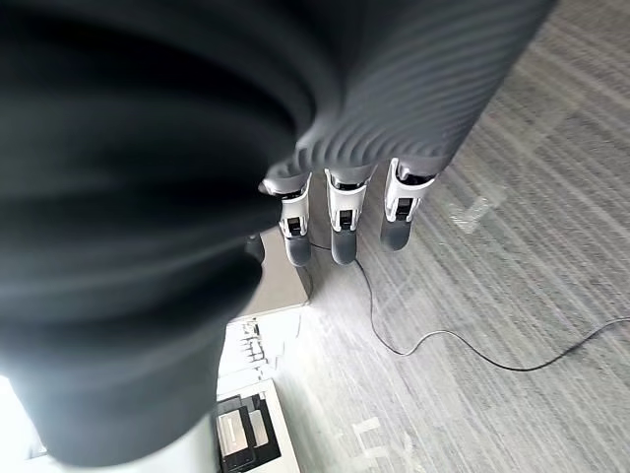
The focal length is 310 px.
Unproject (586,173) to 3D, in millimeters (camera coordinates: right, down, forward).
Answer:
(505, -139, 549)

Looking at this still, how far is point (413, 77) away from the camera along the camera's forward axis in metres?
0.070

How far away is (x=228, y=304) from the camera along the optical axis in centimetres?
7.2

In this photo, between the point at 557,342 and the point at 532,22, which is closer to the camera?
the point at 532,22

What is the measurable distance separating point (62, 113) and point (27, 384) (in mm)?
50

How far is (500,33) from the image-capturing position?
0.064 m

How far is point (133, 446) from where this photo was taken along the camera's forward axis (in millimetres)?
72

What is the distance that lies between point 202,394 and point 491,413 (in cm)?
77.0

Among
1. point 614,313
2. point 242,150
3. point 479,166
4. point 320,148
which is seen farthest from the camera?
point 479,166

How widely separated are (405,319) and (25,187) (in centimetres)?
88.5

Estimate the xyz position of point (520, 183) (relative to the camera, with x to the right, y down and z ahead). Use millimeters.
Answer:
(441, -138, 627)

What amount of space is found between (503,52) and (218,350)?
0.320 feet

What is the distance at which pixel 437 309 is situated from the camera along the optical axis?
0.767m

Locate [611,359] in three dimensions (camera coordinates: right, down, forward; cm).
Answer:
(50.7, 17.4, 50.2)

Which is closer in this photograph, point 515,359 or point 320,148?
point 320,148

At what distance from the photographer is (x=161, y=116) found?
0.049 m

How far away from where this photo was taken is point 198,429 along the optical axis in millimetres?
86

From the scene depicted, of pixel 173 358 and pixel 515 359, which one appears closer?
pixel 173 358

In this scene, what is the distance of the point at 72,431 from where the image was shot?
0.214 ft

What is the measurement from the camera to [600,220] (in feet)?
1.733

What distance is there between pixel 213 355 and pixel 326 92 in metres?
0.067

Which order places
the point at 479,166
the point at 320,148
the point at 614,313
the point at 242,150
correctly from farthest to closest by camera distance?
the point at 479,166 → the point at 614,313 → the point at 320,148 → the point at 242,150

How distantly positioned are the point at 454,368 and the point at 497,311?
168 mm
